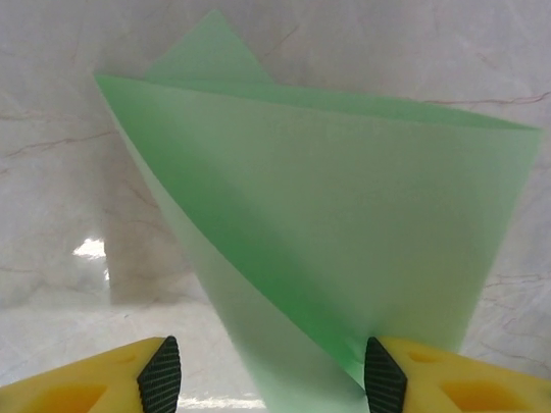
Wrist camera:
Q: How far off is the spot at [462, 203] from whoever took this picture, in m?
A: 0.109
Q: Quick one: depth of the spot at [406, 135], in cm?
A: 9.9
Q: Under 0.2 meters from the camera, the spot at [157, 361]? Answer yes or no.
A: Yes
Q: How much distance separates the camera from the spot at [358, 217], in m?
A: 0.106
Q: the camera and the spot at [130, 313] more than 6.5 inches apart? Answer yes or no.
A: No
